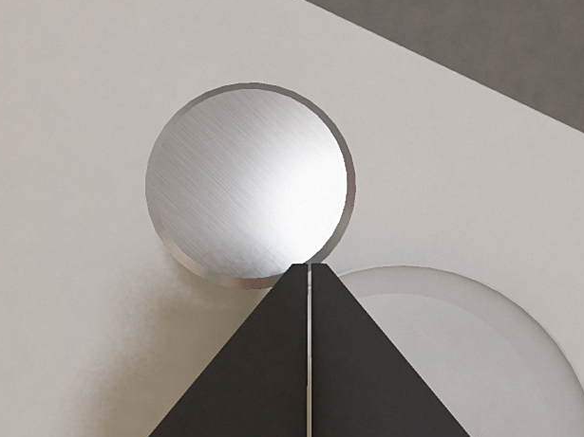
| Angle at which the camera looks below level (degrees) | 85 |
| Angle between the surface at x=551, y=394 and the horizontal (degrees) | 22 |
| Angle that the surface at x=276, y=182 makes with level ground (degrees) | 0 |
